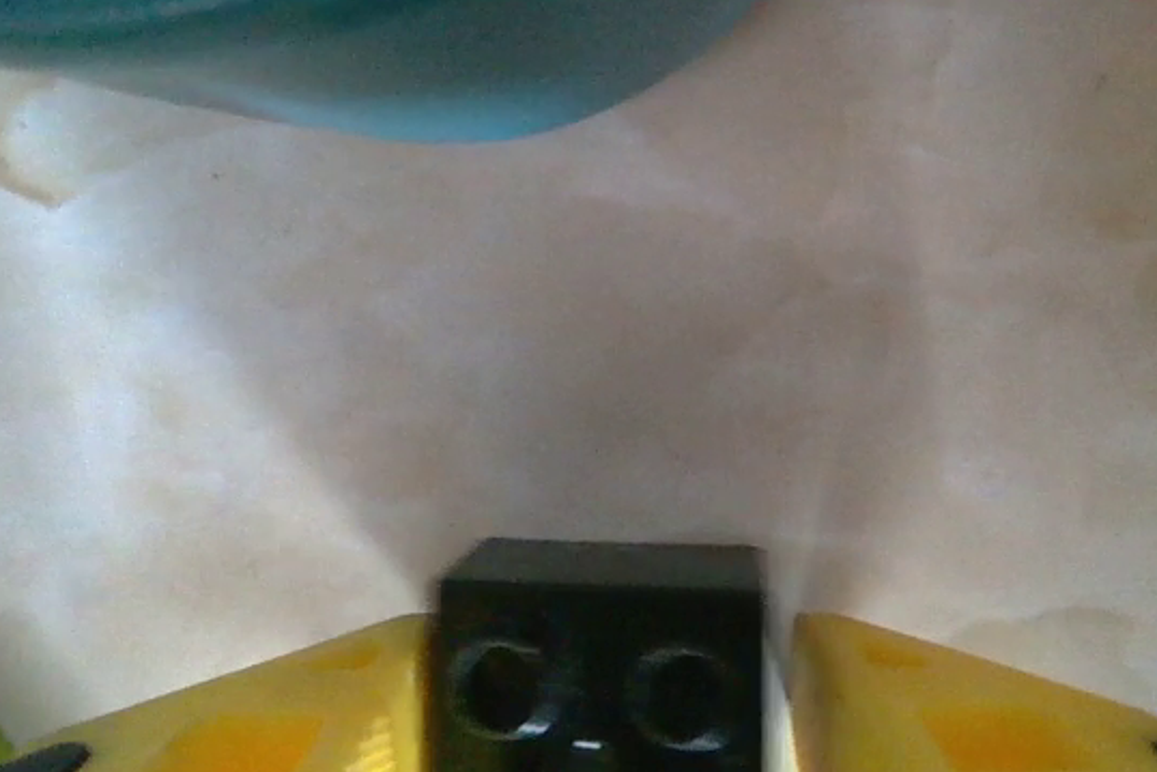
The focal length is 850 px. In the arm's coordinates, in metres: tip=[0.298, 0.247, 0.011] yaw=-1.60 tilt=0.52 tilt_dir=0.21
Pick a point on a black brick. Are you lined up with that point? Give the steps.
Black brick: pixel (573, 590)
Going straight down, the gripper lands at: (618, 657)
Gap right in the image ~ -0.002 m
Gap up in the image ~ 0.011 m
Image right, in the arm's axes = (cos(yaw), sin(yaw)) = (cos(-1.60), sin(-1.60)) = (-0.029, -1.000)
Image up, in the arm's axes = (-sin(yaw), cos(yaw)) = (1.000, -0.029)
Move = gap right * image right + gap up * image up = -0.002 * (-0.029, -1.000) + 0.011 * (1.000, -0.029) = (0.011, 0.002) m
Goal = tip + move = (0.298, 0.247) + (0.011, 0.002) = (0.309, 0.249) m
Length of the move = sqrt(0.011**2 + 0.002**2) = 0.011 m
Lined up (within 0.02 m)? 0.011 < 0.02, so yes
